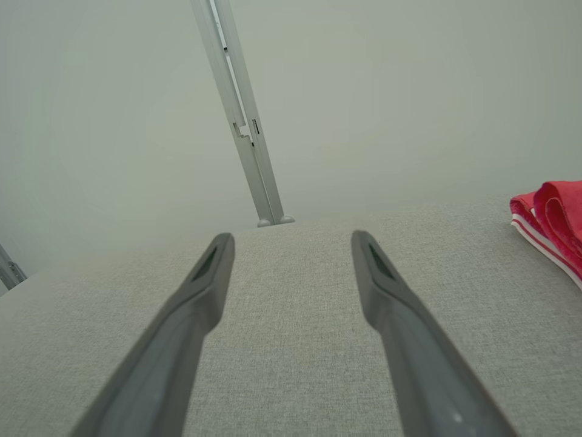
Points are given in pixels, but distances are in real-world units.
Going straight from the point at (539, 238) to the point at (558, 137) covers 0.502 meters.
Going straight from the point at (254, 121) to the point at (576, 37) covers 0.660 meters.
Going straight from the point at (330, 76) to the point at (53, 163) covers 0.812 meters.
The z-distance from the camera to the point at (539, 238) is 0.295 meters.
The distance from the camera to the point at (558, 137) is 0.629 meters.
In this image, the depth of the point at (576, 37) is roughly 0.549 meters.
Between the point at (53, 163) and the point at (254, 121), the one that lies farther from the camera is the point at (53, 163).
